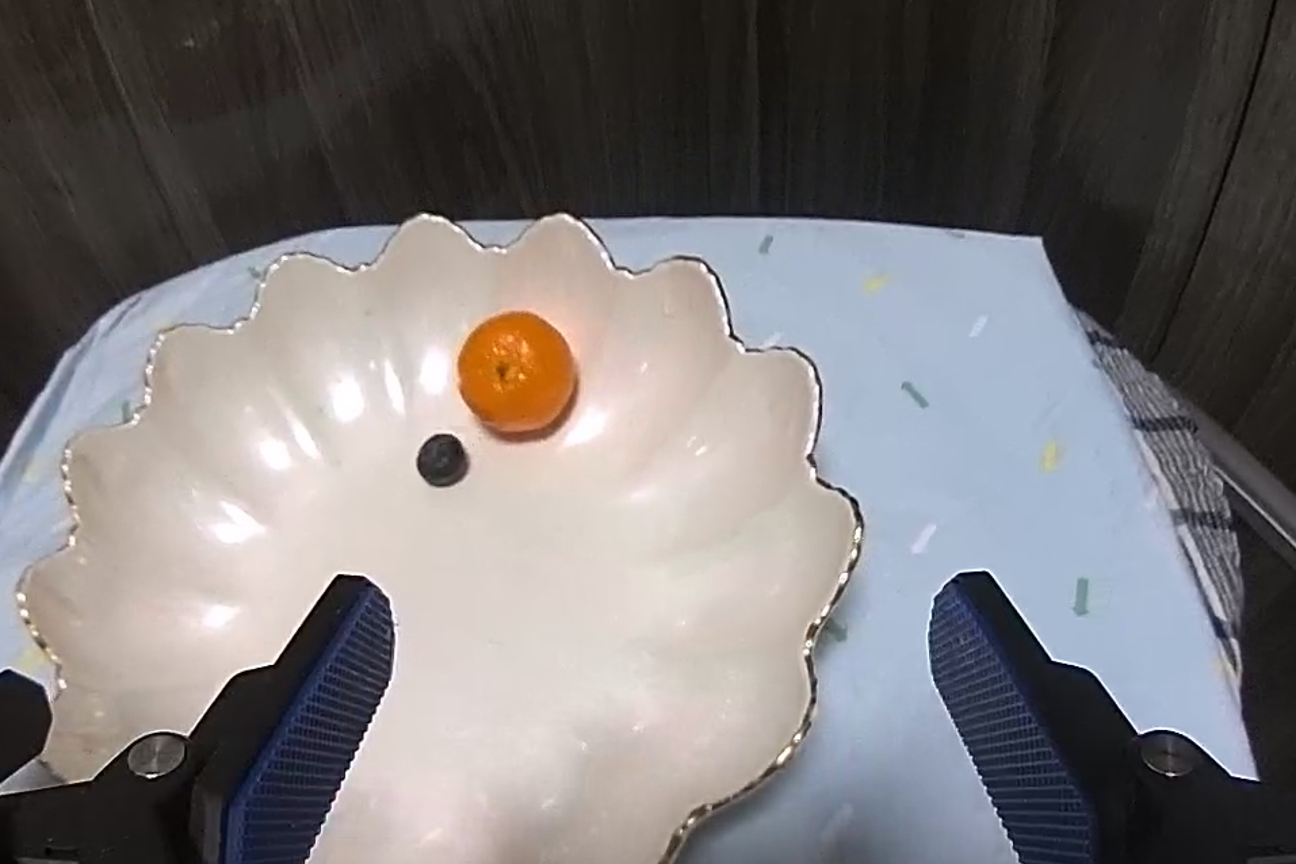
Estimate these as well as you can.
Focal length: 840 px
Prompt: Is the mandarin @ (516, 370) thinner than 3 centimetres in width? Return JSON.
Response: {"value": false}

Prompt: Is the blueberry @ (442, 462) on the right-hand or left-hand side of the checked towel @ (1184, 496) in this picture? Return JSON.
Response: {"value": "left"}

Prompt: Which side of the image would the mandarin @ (516, 370) move toward on its way to the checked towel @ (1184, 496), the left or the right? Return JSON.
Response: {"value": "right"}

Prompt: Along the horizontal axis of the image, is the light blue cloth @ (987, 455) left or right of the mandarin @ (516, 370)? Return JSON.
Response: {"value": "right"}

